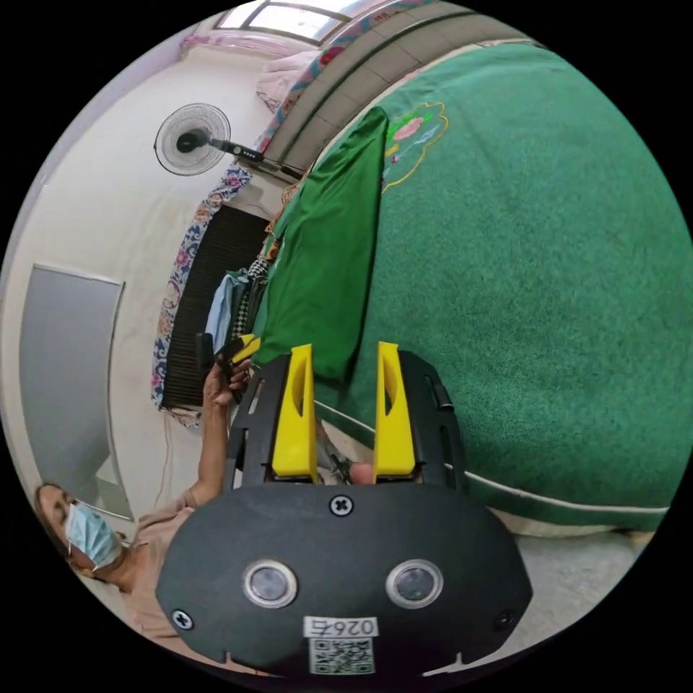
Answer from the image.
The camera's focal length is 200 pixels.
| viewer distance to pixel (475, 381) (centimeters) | 13.7 |
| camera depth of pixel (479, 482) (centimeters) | 11.0 |
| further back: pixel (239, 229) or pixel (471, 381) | pixel (239, 229) |
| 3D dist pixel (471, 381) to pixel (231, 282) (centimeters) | 93.3 |
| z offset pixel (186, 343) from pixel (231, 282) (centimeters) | 42.9 |
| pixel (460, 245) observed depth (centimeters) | 16.5 |
